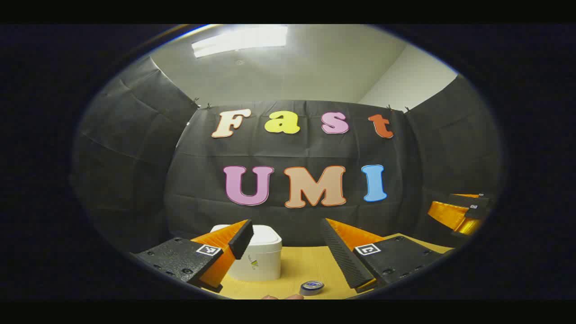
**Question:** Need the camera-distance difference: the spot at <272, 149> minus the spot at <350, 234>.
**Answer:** 0.740 m behind.

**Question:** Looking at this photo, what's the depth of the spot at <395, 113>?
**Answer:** 0.733 m, roughly.

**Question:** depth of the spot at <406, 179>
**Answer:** Maybe 0.596 m.

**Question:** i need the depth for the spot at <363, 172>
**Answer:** I'd say 0.751 m.

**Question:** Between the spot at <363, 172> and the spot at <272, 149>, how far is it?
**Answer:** I get 0.568 m.

